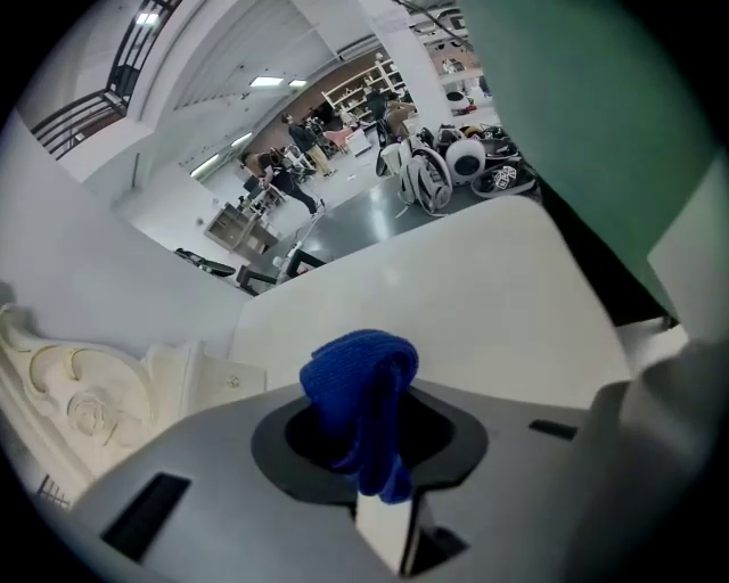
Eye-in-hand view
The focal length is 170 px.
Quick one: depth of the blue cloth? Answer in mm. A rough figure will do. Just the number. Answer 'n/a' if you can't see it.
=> 68
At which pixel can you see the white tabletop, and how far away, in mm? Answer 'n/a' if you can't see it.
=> (x=457, y=308), 115 millimeters
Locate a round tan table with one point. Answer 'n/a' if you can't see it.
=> n/a
